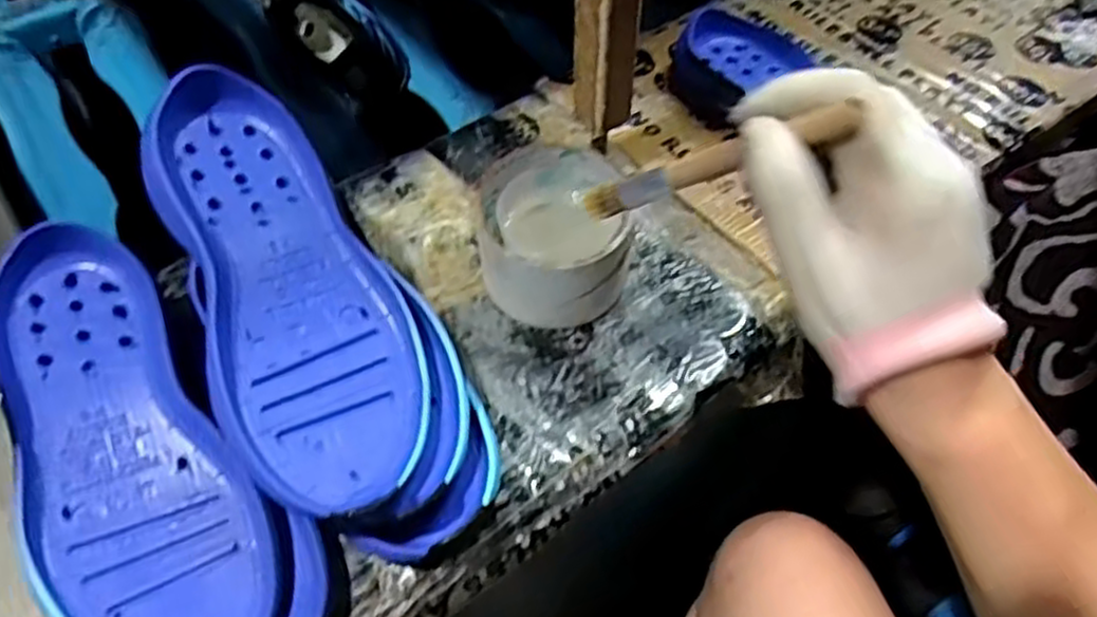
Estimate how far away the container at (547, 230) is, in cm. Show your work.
Endpoints: (553, 146), (553, 328)
Real span ≈ 9.5 cm
Span in the image = 328 - 146 = 182 px
Focal length ≈ 800 px
Depth = focal length × real span / span in the image = 800 × 9.5 / 182 = 41.8 cm
